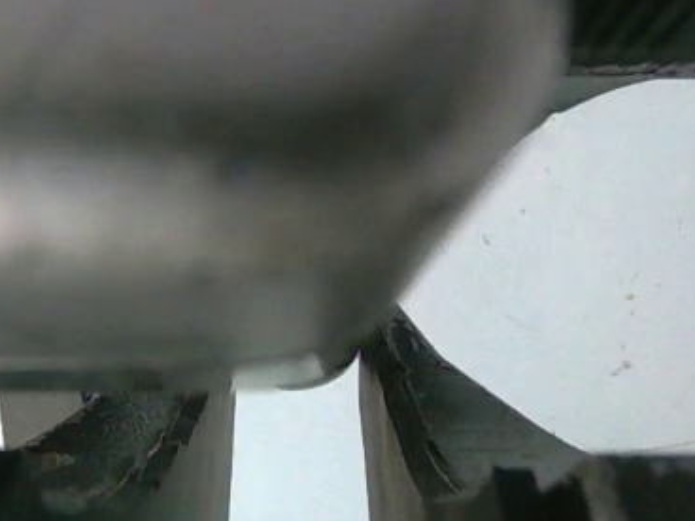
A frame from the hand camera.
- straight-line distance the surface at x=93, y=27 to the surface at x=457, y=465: 51mm
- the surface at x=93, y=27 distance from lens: 38mm
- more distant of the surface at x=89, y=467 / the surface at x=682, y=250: the surface at x=682, y=250
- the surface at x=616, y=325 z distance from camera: 305mm
